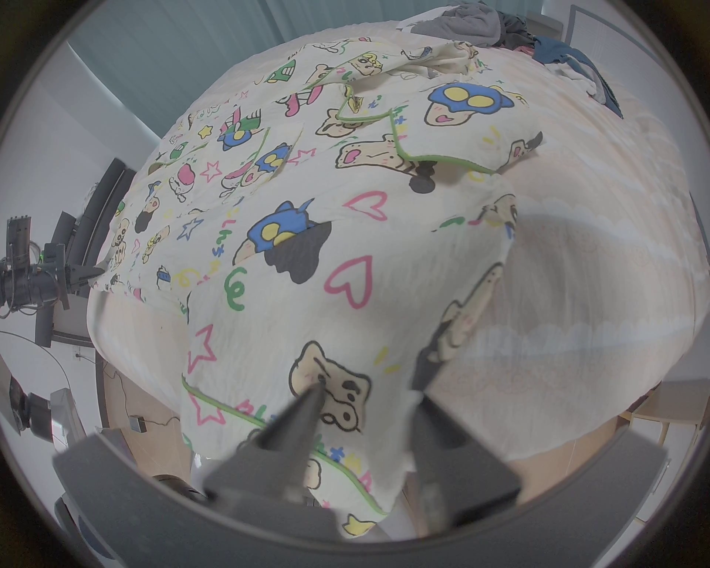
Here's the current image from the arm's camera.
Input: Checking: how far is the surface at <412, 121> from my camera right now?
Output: 89 millimeters
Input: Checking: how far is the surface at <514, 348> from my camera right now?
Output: 71 millimeters
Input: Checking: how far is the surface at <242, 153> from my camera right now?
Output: 141 millimeters
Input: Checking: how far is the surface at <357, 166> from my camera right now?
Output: 97 millimeters
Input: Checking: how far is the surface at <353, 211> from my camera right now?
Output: 119 millimeters
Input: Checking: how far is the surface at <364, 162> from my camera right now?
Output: 96 millimeters
